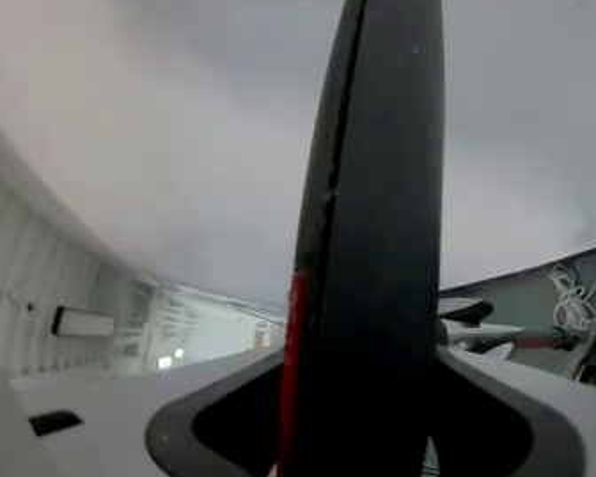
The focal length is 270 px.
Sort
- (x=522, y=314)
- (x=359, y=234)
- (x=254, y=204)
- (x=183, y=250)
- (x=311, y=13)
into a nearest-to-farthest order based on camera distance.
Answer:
(x=359, y=234), (x=311, y=13), (x=254, y=204), (x=522, y=314), (x=183, y=250)

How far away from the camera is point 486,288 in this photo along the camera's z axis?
1.080m

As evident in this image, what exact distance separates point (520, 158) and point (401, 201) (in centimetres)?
45.7

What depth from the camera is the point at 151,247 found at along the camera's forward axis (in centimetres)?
152.0

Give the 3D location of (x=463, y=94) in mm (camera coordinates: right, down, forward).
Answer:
(220, -202, 291)

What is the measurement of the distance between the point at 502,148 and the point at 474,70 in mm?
169

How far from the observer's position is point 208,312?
521.7 cm

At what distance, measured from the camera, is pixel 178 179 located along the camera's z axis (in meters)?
0.726

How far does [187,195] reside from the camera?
80.6 cm

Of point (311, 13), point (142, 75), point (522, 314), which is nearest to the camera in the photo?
point (311, 13)

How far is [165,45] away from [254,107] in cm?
16.9

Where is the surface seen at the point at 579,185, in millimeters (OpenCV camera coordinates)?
(567, -106, 349)

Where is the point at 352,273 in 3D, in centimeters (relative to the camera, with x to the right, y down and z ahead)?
(1.7, 1.1, 8.3)

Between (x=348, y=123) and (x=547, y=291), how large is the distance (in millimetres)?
1205

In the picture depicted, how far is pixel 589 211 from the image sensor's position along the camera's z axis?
15.92 inches

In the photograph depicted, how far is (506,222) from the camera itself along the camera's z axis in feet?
1.791

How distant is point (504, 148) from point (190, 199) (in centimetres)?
81.9

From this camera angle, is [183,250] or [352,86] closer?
[352,86]

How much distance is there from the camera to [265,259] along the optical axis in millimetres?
1229

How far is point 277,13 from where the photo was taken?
0.886 ft

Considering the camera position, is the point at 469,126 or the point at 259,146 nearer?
the point at 469,126

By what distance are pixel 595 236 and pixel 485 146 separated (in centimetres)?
59.2

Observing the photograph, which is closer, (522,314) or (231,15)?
(231,15)
